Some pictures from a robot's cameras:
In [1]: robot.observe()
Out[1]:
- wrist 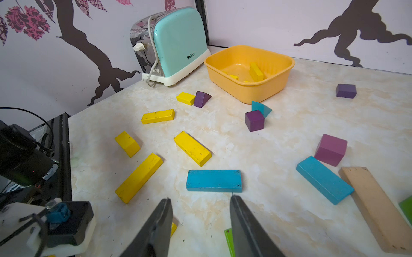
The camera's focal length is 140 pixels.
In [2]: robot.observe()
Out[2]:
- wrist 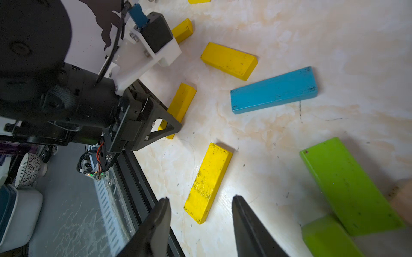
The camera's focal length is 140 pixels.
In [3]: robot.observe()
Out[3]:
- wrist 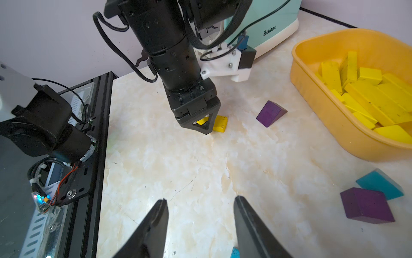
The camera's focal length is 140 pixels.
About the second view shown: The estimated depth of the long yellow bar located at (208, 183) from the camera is 18.3 cm.
